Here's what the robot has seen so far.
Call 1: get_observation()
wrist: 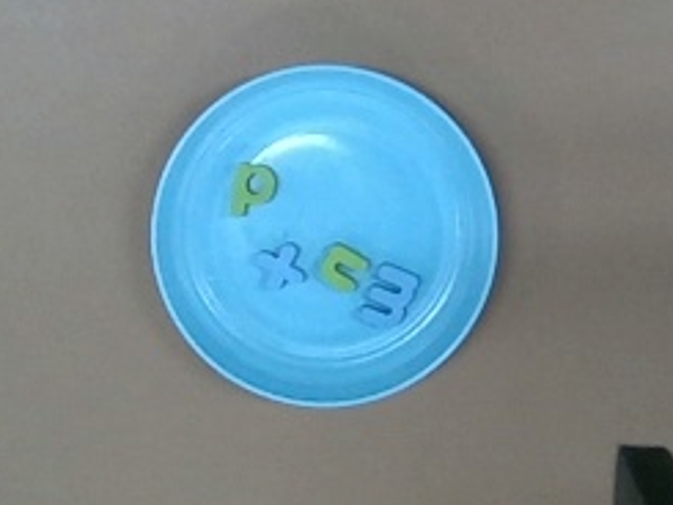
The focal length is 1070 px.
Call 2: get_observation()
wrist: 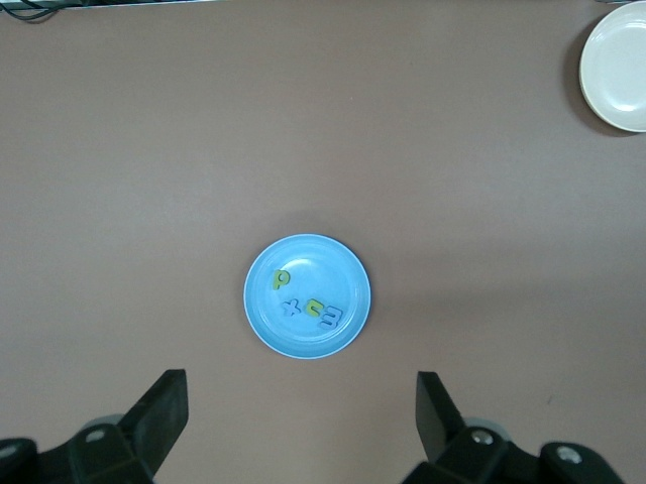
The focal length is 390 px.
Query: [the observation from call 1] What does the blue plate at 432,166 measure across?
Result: Approximately 19.9 cm.
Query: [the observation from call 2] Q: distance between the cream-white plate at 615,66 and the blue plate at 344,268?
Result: It comes to 53.6 cm.
